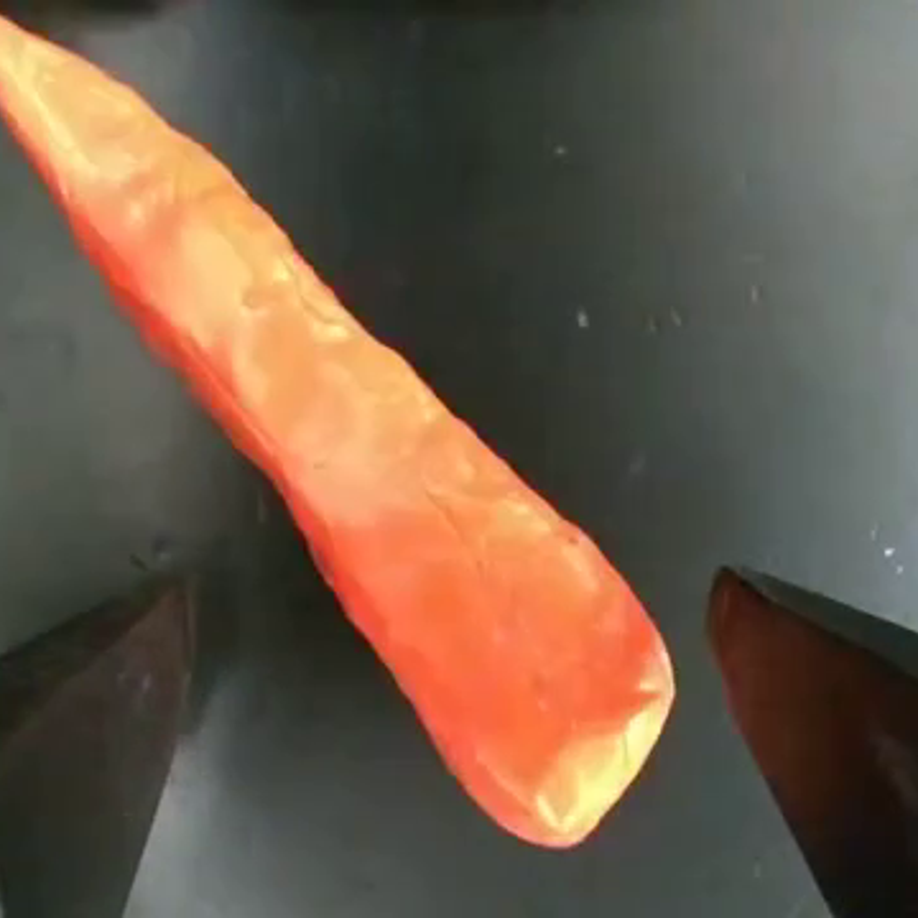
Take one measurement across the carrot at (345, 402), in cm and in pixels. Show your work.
Real span: about 12.4 cm
Opposite edges: (123, 85), (621, 795)
Span in the image = sqrt((621 - 123)^2 + (795 - 85)^2) = 867 px
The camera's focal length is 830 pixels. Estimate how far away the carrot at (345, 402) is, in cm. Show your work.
Distance from the camera = focal length * real span / span in the image = 830 * 12.4 / 867 = 11.9 cm
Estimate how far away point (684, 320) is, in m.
0.155
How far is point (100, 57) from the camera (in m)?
0.140
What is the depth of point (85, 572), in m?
0.138
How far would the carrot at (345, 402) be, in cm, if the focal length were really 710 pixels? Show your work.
Distance from the camera = focal length * real span / span in the image = 710 * 12.4 / 867 = 10.2 cm
